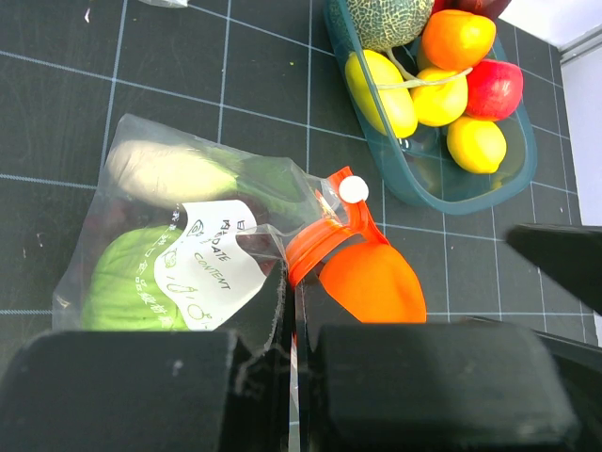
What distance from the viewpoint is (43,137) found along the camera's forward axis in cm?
31.5

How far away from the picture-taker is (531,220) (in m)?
0.60

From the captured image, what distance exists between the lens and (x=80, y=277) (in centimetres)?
30.9

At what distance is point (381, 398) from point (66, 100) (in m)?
0.39

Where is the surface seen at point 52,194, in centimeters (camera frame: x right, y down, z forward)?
(-21.3, -2.8, 31.1)

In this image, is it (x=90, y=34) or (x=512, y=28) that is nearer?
(x=90, y=34)

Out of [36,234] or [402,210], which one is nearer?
[36,234]

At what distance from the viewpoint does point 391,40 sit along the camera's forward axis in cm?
42.0

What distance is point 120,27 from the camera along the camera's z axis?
360mm

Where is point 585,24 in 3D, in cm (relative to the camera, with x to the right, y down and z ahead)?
(54.3, -39.0, 70.1)

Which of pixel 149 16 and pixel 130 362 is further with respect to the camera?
pixel 149 16

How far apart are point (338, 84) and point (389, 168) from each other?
13.3cm

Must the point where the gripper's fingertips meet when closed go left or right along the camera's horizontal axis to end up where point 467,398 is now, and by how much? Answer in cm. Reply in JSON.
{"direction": "right", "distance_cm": 1.7}

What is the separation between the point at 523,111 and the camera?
1.646 ft

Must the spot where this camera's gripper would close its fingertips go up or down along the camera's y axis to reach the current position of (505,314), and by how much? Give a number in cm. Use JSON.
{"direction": "down", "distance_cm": 10.8}

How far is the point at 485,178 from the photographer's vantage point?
56.6 centimetres

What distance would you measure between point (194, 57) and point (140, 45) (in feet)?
0.17

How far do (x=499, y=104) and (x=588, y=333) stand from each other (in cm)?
43.9

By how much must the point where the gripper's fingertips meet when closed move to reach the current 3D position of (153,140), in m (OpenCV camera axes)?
(-0.136, -0.100, 0.195)

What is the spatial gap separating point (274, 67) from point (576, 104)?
2.122 ft

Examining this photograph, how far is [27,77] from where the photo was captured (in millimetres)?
317

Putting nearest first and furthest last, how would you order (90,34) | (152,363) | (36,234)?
(152,363) → (36,234) → (90,34)

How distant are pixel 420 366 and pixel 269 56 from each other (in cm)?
45.4

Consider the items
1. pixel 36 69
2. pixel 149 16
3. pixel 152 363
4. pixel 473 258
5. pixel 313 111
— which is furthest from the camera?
pixel 473 258

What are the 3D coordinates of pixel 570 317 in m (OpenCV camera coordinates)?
(0.445, 0.149, 0.604)

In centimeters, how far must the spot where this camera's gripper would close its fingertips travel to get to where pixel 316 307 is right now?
5.2

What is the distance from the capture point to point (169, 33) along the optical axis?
38.1 cm
